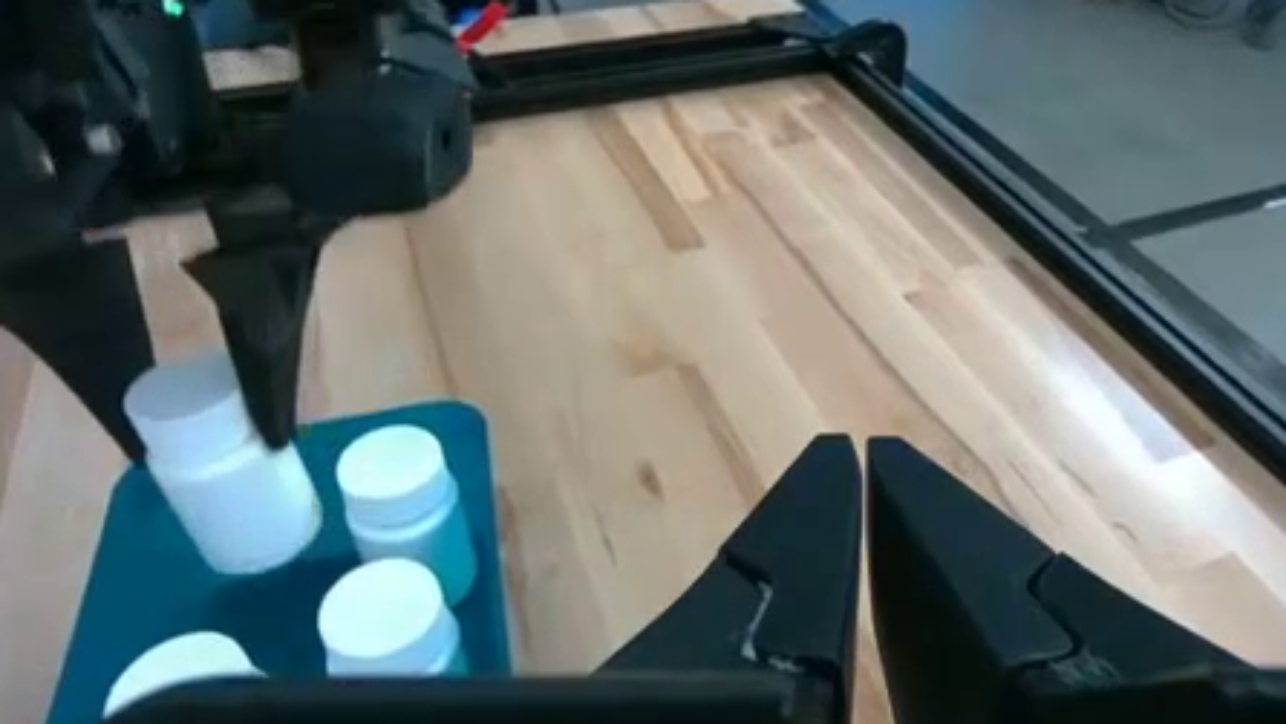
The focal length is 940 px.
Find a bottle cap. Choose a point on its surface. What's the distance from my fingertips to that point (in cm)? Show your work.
Where the fingertips would meet: pixel (879, 487), depth ≈ 10.9 cm
Bottle cap: pixel (382, 621), depth ≈ 28.0 cm
Ahead = object depth − fingertip depth = 28.0 − 10.9 = 17.1 cm
Right of the fingertips ≈ -13.2 cm
Down from the fingertips ≈ 7.0 cm
Distance = √(ahead² + right² + down²) = √(17.1² + (-13.2)² + 7.0²) = 22.7 cm
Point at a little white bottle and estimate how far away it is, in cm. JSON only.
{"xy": [408, 523], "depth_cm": 33.0}
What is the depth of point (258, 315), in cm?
27.9
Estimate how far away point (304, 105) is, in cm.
24.6
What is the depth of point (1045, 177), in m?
2.39
